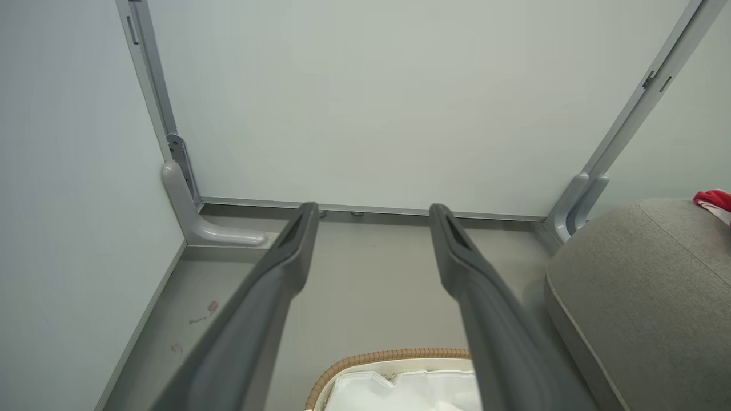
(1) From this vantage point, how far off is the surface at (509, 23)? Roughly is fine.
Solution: I'd say 48 centimeters.
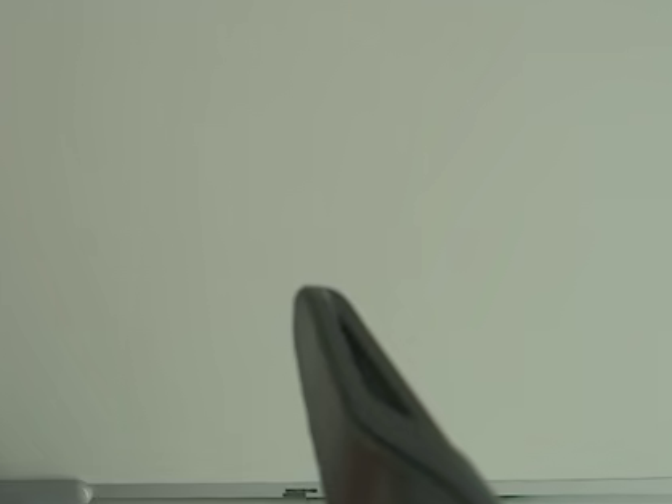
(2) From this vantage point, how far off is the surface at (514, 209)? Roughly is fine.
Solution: I'd say 69 centimeters.
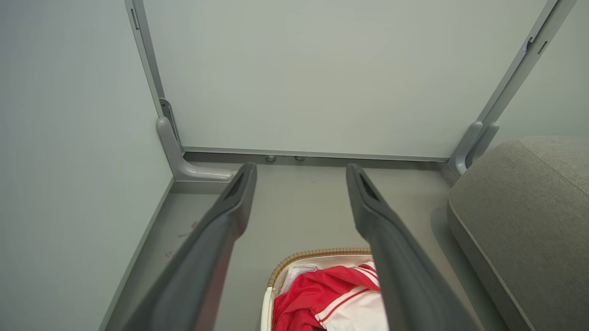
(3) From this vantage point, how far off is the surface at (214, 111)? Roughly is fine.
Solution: I'd say 63 centimeters.
